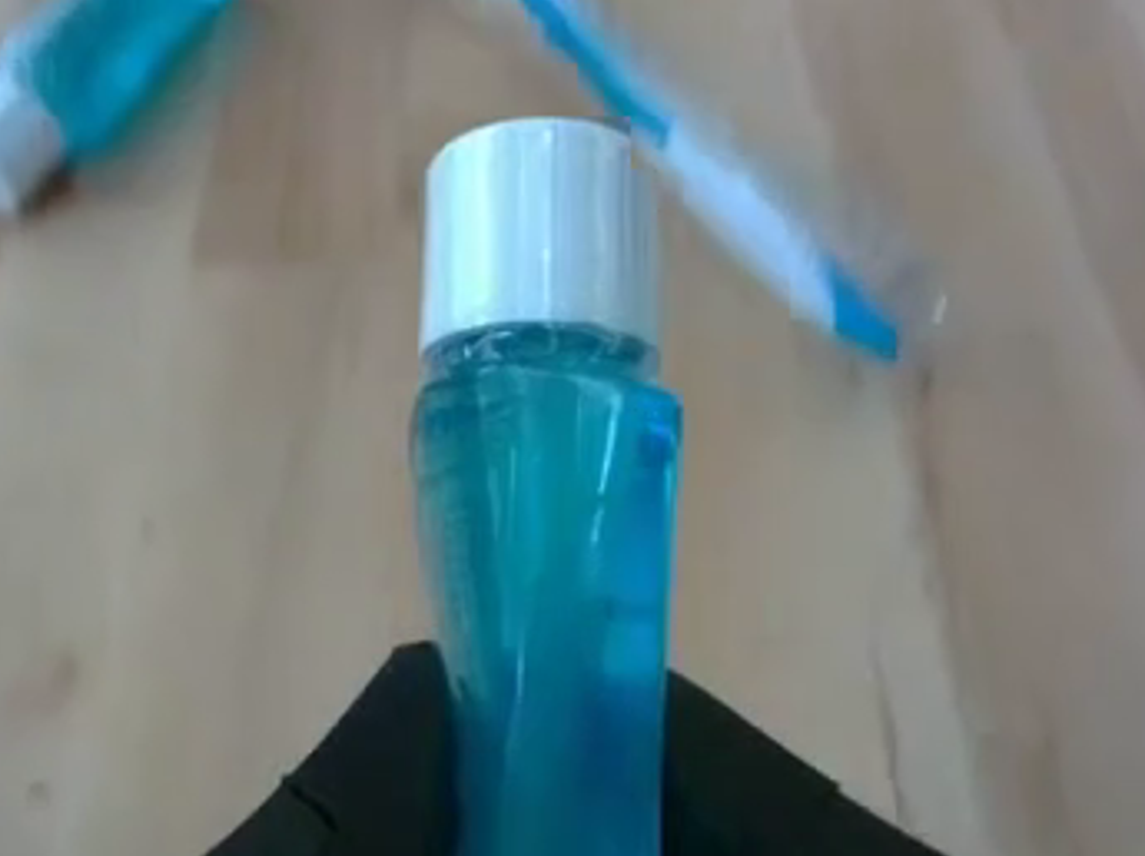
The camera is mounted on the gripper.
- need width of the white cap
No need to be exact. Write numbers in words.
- two centimetres
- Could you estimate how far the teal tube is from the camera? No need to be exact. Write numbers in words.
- nine centimetres
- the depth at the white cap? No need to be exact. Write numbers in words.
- nine centimetres
